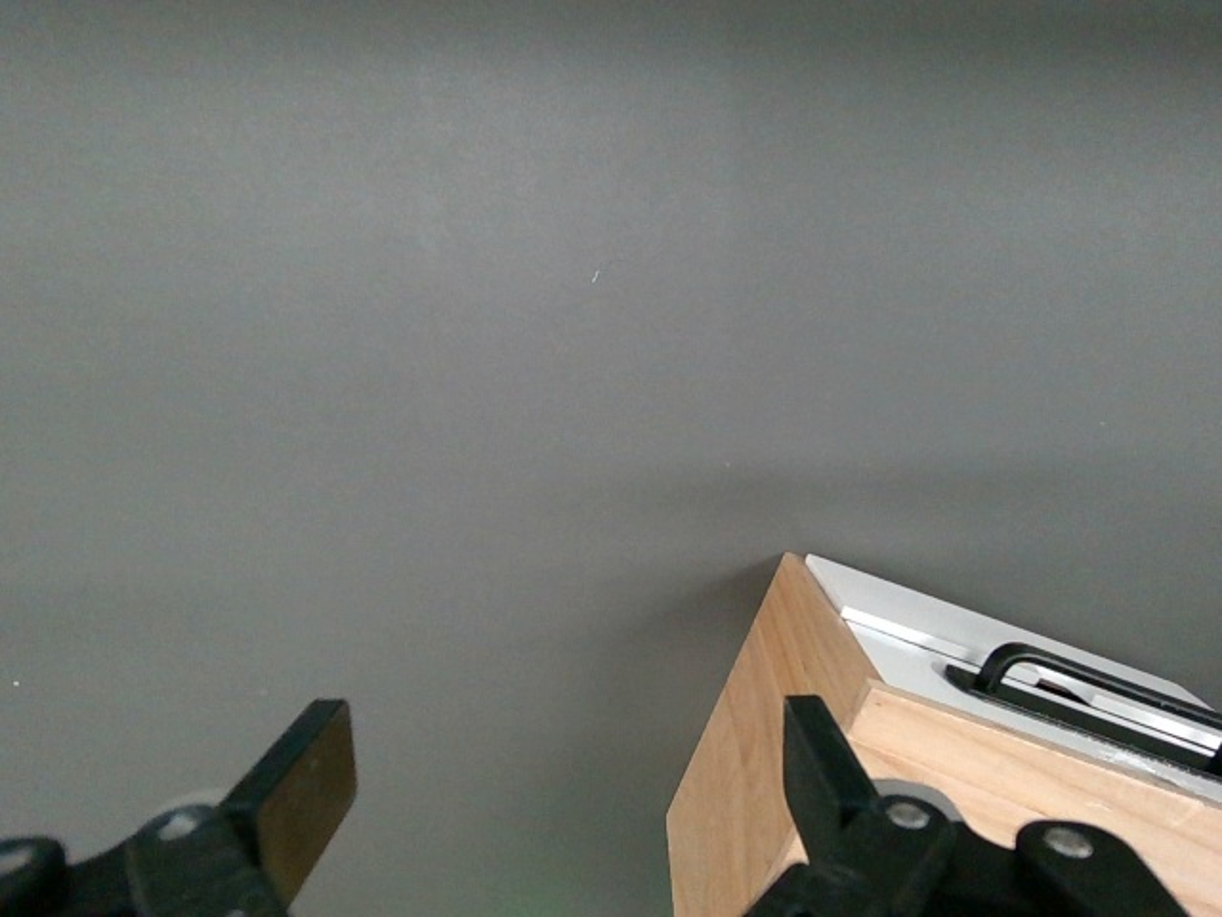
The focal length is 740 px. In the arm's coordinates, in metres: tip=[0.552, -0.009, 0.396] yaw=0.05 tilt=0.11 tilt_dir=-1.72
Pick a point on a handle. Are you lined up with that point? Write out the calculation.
Handle: pixel (1131, 690)
Going straight down, the gripper lands at: (614, 447)
Gap right in the picture ≈ 0.304 m
Gap up in the picture ≈ -0.122 m
Picture right, in the arm's axes = (cos(yaw), sin(yaw)) = (cos(0.05), sin(0.05)) = (0.999, 0.050)
Picture up, in the arm's axes = (-sin(yaw), cos(yaw)) = (-0.050, 0.999)
Move = gap right × picture right + gap up × picture up = 0.304 × (0.999, 0.050) + (-0.122) × (-0.050, 0.999) = (0.310, -0.107) m
Goal = tip + move = (0.552, -0.009) + (0.310, -0.107) = (0.862, -0.116) m
Distance to move = √(0.310² + (-0.107)²) = 0.328 m
Lined up (within 0.02 m)? 0.328 ≥ 0.02, so no
